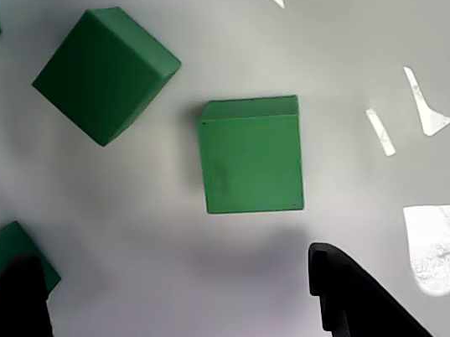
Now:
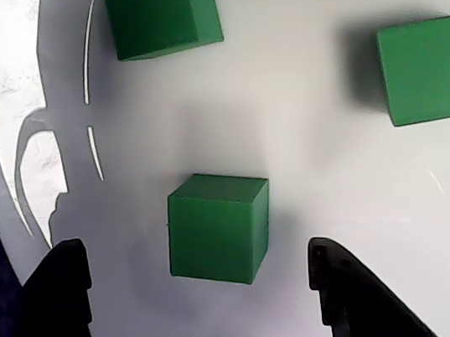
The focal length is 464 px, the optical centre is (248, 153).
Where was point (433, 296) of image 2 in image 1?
out of view
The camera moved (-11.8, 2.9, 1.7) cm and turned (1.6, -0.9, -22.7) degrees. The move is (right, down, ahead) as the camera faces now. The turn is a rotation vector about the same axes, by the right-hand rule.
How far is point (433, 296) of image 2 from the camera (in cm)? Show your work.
In image 1: out of view, so can't triangulate
Depth ≈ 13.0 cm
